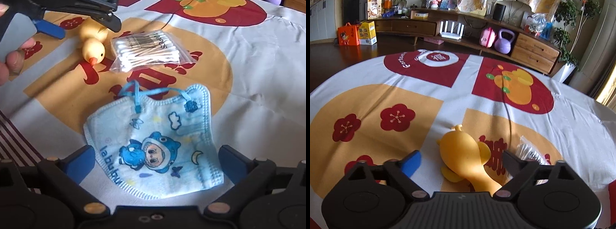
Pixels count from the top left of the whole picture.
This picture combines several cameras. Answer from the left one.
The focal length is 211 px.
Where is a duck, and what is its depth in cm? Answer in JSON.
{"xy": [93, 42], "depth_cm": 23.3}
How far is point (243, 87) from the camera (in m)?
0.216
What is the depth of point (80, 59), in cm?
26.2
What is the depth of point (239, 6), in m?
0.391
